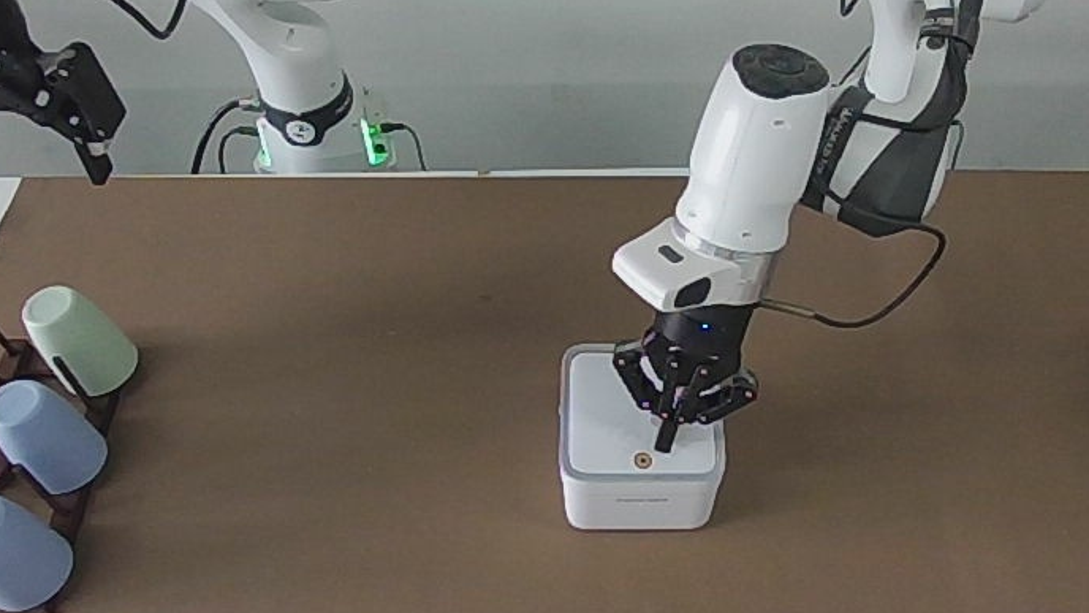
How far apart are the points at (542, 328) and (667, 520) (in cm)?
29.0
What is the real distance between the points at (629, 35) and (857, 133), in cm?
119.8
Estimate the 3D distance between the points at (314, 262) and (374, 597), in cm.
43.6
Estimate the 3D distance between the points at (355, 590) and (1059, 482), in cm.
70.9
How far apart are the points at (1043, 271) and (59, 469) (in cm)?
108.5
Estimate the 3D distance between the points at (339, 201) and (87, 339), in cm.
35.1
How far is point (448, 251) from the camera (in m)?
1.167
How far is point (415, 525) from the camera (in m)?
0.955
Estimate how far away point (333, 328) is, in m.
1.098
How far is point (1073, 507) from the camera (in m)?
0.976
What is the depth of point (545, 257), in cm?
116.7
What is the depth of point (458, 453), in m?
1.003
